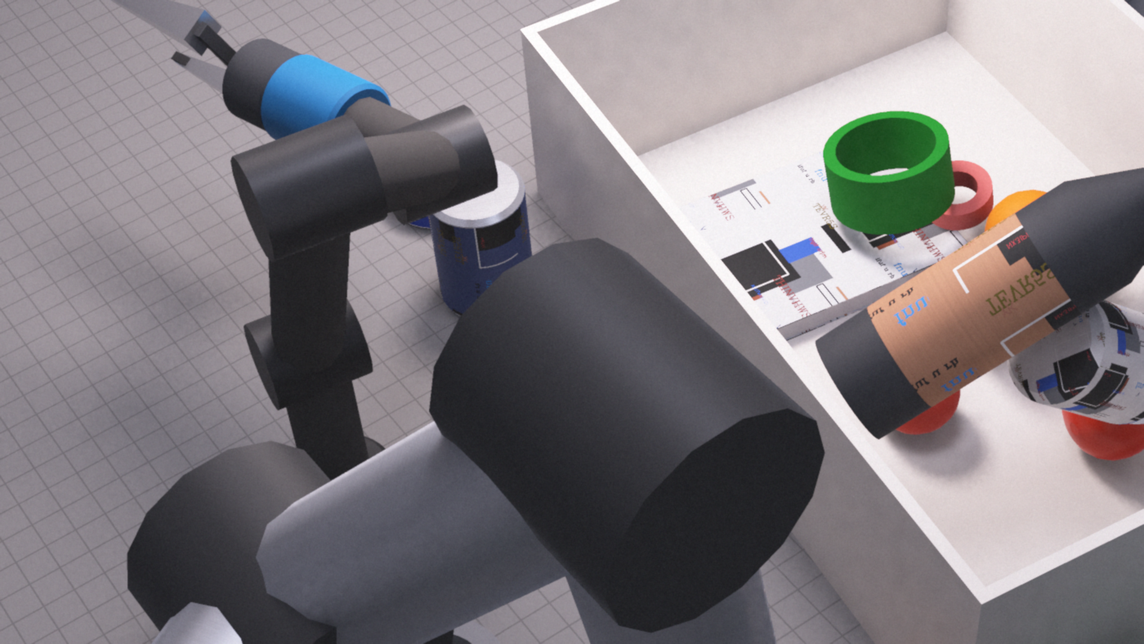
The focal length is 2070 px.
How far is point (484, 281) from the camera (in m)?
1.555
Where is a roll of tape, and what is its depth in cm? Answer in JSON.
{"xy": [895, 192], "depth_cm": 153.1}
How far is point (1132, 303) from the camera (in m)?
1.559
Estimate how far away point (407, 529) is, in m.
0.857
